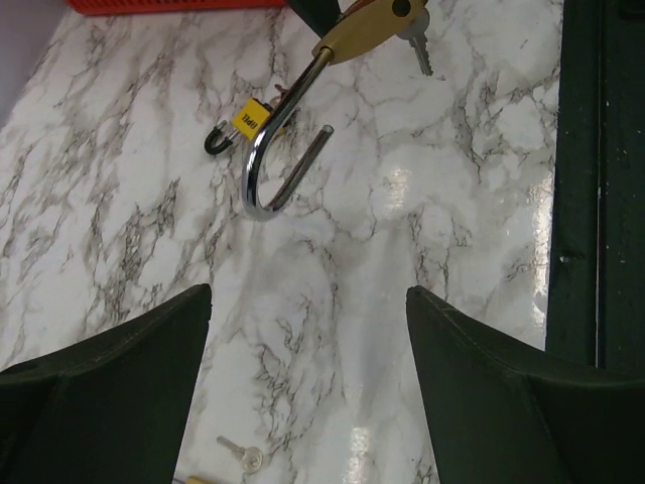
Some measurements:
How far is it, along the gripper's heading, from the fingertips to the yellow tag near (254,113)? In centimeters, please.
28.7cm.
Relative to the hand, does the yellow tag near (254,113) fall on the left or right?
Left.
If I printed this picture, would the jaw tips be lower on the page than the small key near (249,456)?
Nope.
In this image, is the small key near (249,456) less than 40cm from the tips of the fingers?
Yep.
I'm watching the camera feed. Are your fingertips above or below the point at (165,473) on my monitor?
Above.
